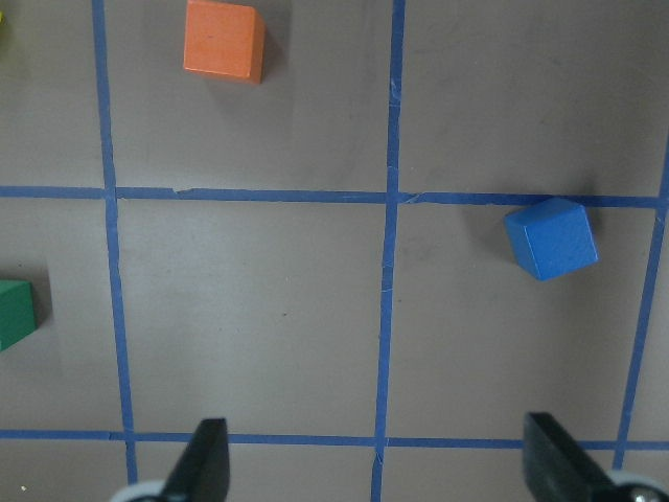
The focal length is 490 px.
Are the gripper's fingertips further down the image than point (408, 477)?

No

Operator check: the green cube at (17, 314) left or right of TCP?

Left

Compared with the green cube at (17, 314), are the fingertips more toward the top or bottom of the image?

Bottom

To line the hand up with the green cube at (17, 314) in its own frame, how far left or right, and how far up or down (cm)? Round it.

Left by 29 cm, down by 3 cm

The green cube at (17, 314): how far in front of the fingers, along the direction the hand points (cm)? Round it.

26 cm

